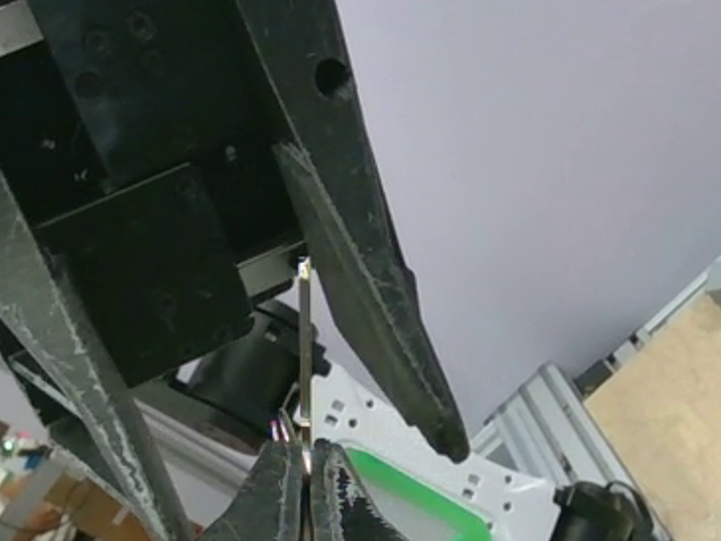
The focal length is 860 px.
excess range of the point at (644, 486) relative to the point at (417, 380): 573 mm.
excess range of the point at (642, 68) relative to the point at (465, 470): 220 mm.
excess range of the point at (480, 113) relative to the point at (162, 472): 644 mm.
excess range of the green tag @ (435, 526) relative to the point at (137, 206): 358 mm.
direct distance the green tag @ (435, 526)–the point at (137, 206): 415 mm.
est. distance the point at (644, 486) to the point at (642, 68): 367 mm.
